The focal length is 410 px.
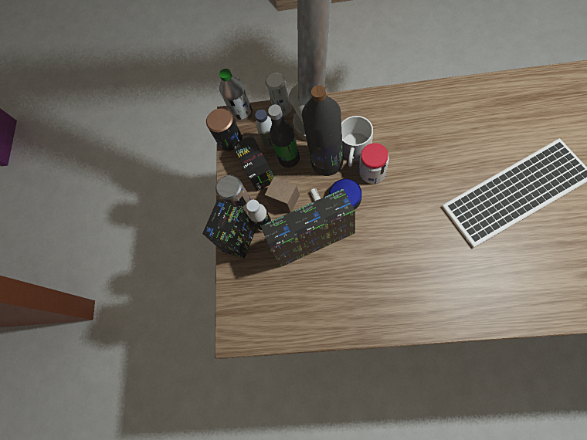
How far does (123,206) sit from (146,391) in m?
0.947

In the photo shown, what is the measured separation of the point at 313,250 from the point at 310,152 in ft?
0.821

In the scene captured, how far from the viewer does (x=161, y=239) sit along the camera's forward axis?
212.8 centimetres

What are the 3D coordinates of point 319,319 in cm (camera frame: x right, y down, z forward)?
(6.3, 24.4, 100.7)

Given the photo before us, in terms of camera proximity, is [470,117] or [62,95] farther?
[62,95]

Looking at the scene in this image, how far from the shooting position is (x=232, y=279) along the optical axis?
1072mm

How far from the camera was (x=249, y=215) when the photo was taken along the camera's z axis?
3.330ft

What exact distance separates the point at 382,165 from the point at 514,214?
1.130 feet

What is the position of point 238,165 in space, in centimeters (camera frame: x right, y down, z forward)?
(-15.7, -15.5, 118.3)

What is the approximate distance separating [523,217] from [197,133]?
1.774 m

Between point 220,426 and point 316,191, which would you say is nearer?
point 316,191

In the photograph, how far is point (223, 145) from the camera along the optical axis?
3.840 feet

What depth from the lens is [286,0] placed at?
2.465 m

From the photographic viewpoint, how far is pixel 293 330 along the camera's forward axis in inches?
39.67

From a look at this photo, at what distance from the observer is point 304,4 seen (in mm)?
790

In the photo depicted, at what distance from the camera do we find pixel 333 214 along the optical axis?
923 mm

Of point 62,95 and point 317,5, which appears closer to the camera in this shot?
point 317,5
